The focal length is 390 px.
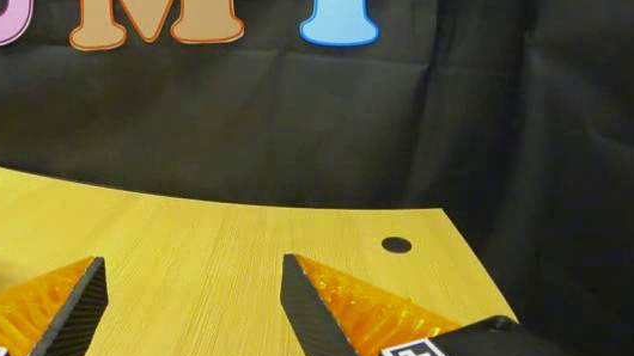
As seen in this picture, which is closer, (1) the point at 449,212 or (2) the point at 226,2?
(2) the point at 226,2

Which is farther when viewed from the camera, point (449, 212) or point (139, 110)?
point (449, 212)

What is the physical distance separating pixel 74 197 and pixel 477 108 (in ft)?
2.788

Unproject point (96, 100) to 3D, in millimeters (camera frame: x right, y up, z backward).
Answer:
(-426, 168, -670)

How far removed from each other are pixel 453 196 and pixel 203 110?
0.593 meters

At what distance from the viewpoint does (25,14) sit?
1.855 feet

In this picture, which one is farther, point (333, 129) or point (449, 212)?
point (449, 212)

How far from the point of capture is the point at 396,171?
0.827 meters

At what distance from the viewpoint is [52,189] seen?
2.127 feet

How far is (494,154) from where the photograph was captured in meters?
0.859

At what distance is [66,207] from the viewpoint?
598 millimetres

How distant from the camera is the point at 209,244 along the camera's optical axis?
583 mm

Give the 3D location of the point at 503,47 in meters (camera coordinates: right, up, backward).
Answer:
(0.436, 0.294, -0.768)

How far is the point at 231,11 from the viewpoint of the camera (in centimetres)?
65.0

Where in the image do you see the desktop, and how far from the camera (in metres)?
(201, 324), 0.414 metres

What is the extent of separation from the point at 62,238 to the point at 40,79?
1.309 ft

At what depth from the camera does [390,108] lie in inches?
30.40

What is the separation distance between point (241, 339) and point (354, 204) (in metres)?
0.487
